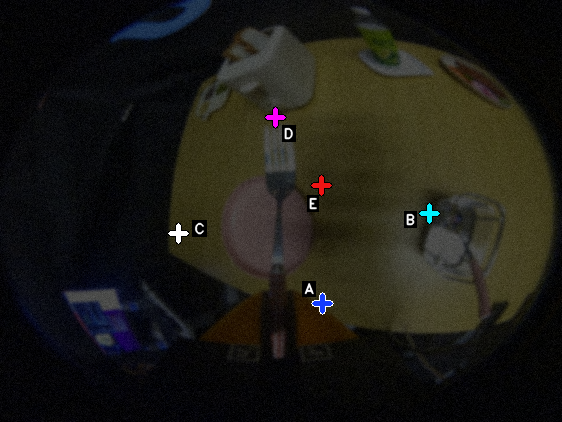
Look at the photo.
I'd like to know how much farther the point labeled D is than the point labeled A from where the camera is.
about 7.9 centimetres

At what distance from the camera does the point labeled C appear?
about 56.3 centimetres

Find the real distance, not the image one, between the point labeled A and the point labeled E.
about 24.5 centimetres

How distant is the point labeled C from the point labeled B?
about 65.6 centimetres

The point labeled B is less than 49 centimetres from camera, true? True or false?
true

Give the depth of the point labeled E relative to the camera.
about 32.3 centimetres

